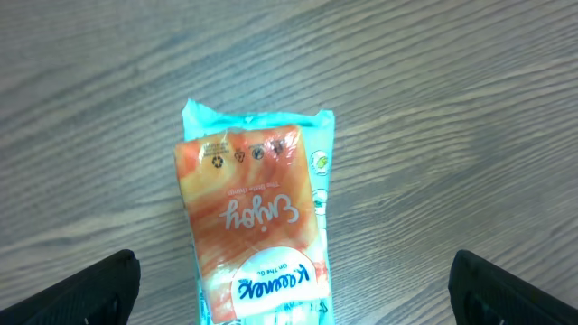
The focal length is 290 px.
(1) Which one is farther, camera-wise: pixel (124, 160) or pixel (290, 153)?
Solution: Pixel (124, 160)
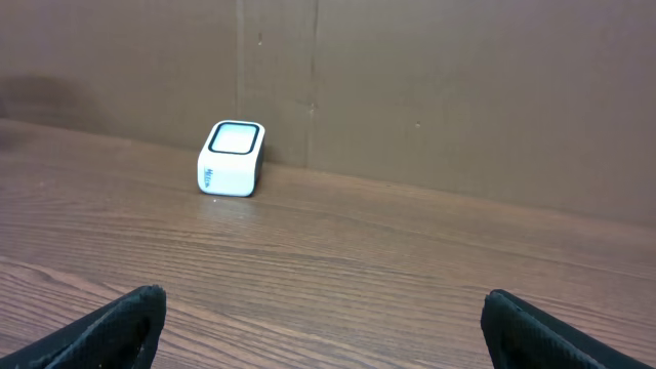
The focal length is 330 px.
(2) Which one is farther, camera-wise: pixel (125, 70) or pixel (552, 112)?
Solution: Pixel (125, 70)
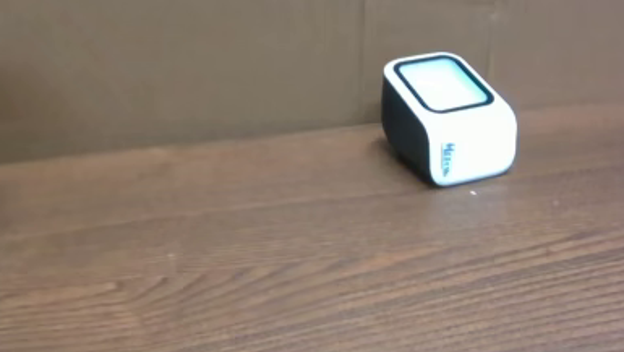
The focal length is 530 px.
(3) Which one is farther, camera-wise: pixel (36, 271) or pixel (112, 25)?
Solution: Pixel (112, 25)
